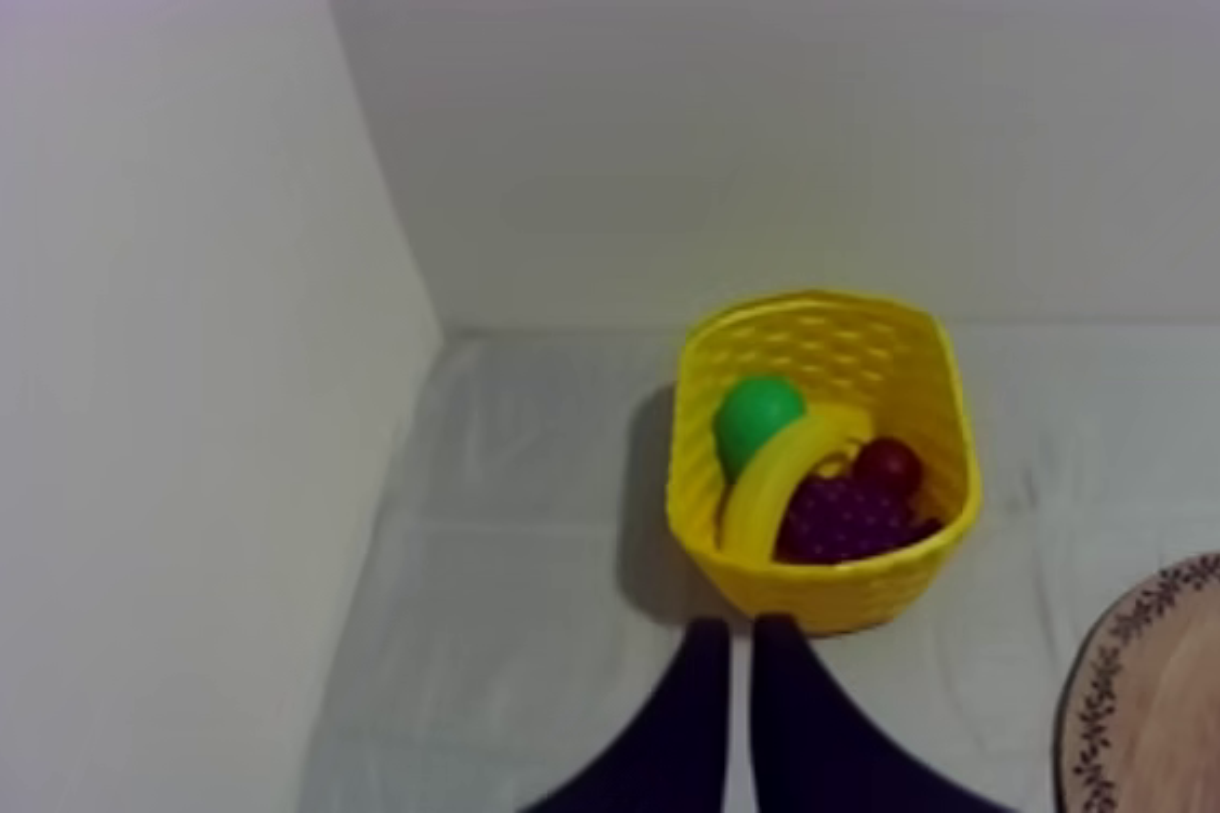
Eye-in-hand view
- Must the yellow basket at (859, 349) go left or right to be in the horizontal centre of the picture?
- left
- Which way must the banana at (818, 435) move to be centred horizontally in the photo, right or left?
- left
